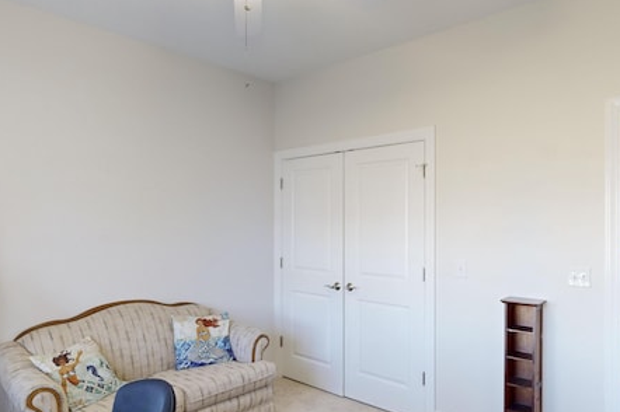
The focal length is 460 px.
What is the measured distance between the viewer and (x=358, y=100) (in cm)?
382

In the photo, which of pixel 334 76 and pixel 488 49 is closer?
pixel 488 49

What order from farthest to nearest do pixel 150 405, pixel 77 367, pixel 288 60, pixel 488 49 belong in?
pixel 288 60 → pixel 488 49 → pixel 77 367 → pixel 150 405

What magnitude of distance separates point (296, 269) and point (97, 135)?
2.04 metres

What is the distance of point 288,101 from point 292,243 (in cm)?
133

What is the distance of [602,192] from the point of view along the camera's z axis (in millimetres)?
2640

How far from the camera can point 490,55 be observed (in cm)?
310

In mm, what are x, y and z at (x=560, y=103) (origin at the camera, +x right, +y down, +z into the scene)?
(1498, -615, 2816)

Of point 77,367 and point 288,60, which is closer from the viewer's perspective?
point 77,367

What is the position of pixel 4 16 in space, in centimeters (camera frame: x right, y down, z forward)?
(-185, -115, 279)

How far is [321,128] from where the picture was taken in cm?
408

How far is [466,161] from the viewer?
3.21 metres

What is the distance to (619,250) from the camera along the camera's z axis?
2.58 metres

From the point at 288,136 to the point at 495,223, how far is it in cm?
207

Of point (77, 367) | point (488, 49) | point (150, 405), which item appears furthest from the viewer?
point (488, 49)

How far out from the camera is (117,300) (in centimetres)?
326

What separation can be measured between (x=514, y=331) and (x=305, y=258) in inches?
75.6

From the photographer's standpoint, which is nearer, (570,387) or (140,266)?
(570,387)

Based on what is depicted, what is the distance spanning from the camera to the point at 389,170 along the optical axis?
3624 millimetres

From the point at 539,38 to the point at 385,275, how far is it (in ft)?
6.31

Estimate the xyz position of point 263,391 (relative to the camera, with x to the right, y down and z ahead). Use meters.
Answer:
(-0.33, 1.30, 3.17)

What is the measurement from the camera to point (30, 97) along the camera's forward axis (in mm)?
2894

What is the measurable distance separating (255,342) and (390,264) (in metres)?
1.19
